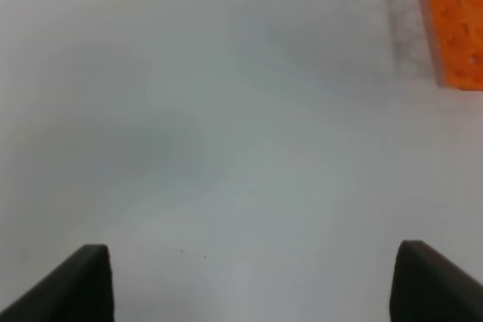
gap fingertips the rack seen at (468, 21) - 0.379 meters
